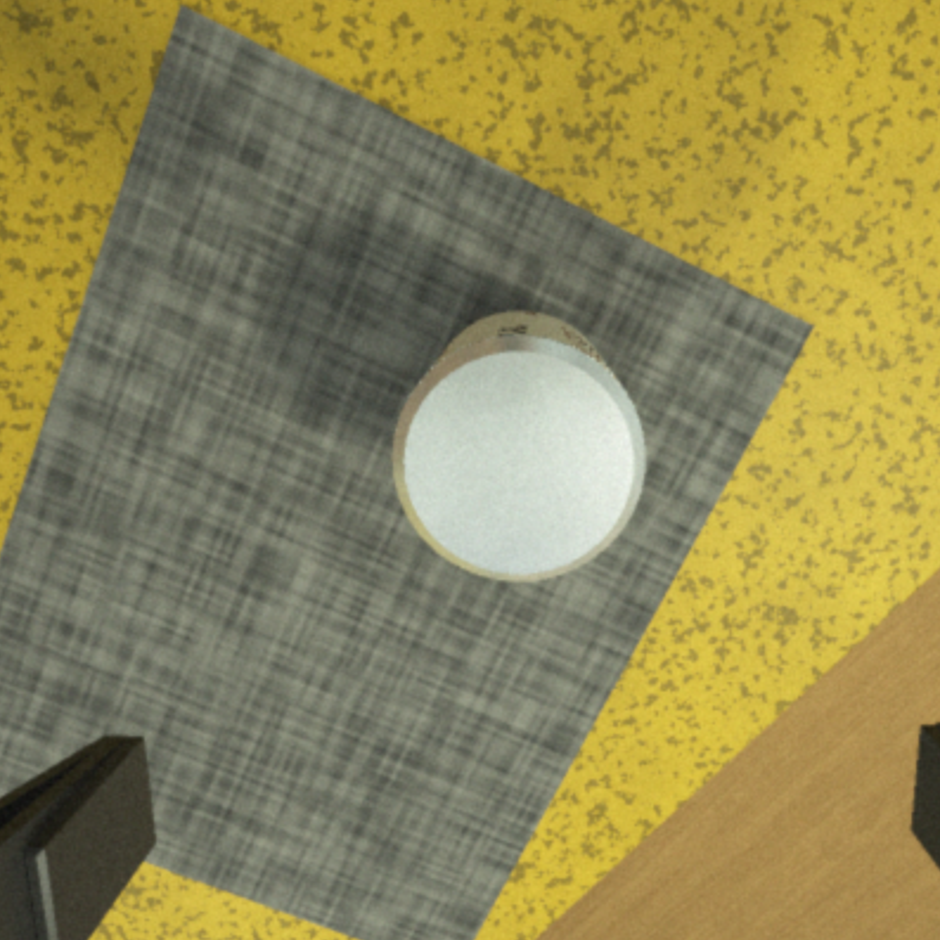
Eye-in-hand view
- sideways move to the can: 0.3 cm to the left
- end effector tip to pixel <330, 588> distance: 28.5 cm
- the can forward distance from tips along the approach axis: 14.8 cm
